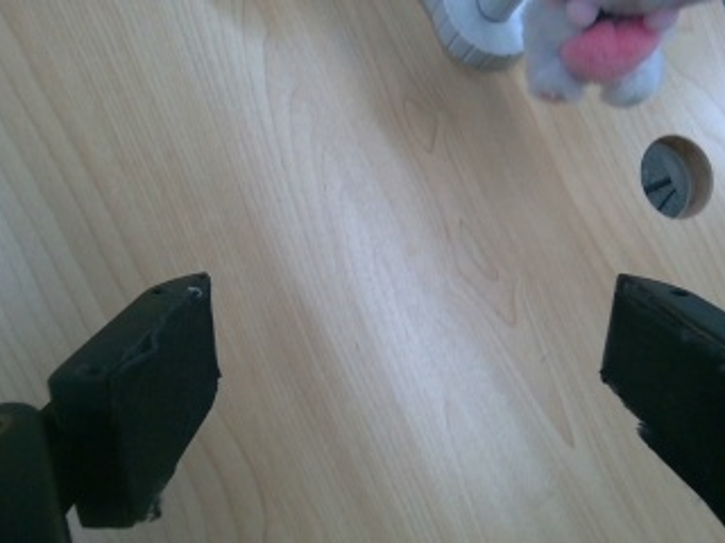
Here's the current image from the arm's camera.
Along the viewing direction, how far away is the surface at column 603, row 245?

About 27.0 cm.

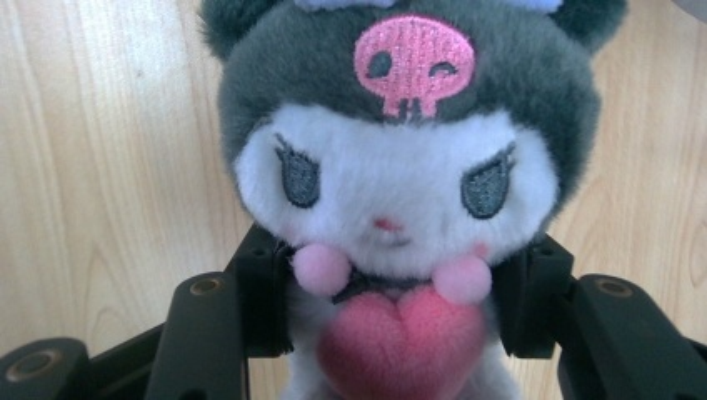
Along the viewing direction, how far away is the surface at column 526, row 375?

About 18.2 cm.

